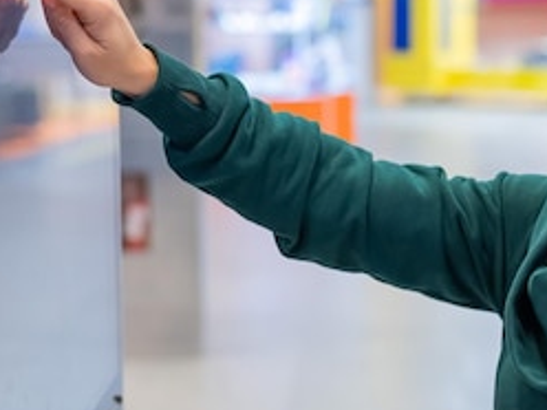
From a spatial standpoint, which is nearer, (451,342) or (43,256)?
(43,256)

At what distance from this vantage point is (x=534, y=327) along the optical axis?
144 cm

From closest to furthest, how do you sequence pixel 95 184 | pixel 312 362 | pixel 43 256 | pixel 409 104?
1. pixel 43 256
2. pixel 95 184
3. pixel 312 362
4. pixel 409 104

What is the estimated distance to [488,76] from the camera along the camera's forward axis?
1474cm

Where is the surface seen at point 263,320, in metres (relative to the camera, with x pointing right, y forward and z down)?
(-0.04, 5.72, 0.45)

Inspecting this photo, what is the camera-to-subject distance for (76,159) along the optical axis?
5.21 feet

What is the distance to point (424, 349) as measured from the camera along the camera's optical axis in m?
5.26

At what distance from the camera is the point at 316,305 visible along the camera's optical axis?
5984mm

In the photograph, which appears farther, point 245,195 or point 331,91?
point 331,91

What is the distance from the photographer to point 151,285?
5.29m

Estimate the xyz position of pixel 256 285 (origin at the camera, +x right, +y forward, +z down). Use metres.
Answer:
(-0.07, 6.38, 0.35)

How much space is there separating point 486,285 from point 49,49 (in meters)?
0.57

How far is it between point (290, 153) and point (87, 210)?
23cm

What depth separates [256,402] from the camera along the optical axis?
4634 mm

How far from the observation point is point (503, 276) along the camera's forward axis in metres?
1.68

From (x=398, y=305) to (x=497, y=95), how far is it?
906 cm

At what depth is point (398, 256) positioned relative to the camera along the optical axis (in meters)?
1.66

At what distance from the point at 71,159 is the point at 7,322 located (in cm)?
41

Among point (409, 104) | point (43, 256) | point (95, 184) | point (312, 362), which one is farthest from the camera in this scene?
point (409, 104)

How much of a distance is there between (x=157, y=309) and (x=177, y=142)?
3770mm

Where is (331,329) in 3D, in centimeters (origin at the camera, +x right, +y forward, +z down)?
(22, 557, 47)

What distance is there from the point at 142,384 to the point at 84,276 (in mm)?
3320

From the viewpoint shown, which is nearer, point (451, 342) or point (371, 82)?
point (451, 342)
